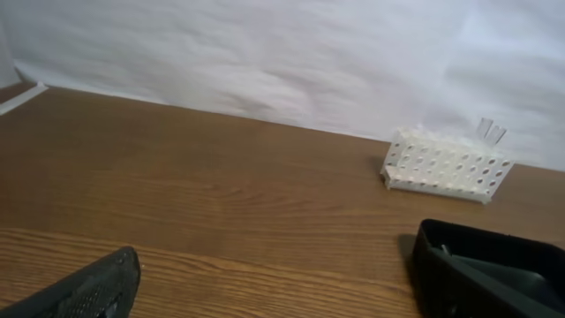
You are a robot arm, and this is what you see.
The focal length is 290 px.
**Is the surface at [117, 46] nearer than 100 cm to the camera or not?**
yes

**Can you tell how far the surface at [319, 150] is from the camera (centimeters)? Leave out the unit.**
56.2

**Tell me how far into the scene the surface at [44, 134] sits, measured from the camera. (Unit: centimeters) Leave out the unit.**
47.0

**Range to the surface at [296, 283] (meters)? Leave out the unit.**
0.297

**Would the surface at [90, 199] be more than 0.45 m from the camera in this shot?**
no

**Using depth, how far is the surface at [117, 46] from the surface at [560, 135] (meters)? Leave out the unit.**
0.961

